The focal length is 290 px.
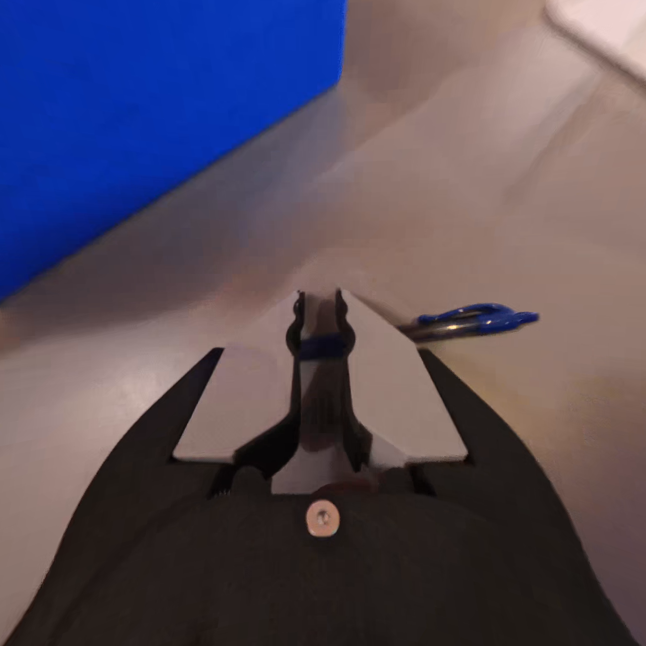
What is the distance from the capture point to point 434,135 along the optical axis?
17.9cm

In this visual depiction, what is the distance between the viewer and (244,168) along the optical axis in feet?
0.604

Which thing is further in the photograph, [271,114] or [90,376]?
[271,114]

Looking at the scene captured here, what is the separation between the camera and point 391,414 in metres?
0.073

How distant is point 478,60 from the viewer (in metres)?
0.192

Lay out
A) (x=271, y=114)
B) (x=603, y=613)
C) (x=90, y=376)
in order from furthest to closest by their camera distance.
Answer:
1. (x=271, y=114)
2. (x=90, y=376)
3. (x=603, y=613)

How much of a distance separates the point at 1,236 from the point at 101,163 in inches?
2.36

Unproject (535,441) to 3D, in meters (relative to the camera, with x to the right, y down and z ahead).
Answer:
(0.097, 0.054, 0.132)

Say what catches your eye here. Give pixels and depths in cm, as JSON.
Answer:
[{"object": "blue pen", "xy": [472, 322], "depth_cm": 14.6}, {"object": "grey table", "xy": [498, 187], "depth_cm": 16.6}]

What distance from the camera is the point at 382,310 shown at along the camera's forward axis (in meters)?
0.153

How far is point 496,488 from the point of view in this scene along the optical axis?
58 mm

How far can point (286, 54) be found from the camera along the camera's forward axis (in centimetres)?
15.4

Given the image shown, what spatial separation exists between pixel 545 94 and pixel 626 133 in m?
0.051

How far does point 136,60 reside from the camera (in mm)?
116

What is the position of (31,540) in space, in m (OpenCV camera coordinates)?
(-0.139, 0.104, 0.137)

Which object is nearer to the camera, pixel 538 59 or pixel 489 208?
pixel 489 208

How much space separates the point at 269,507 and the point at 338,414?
9.2 cm

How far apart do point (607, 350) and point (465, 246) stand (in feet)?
0.272
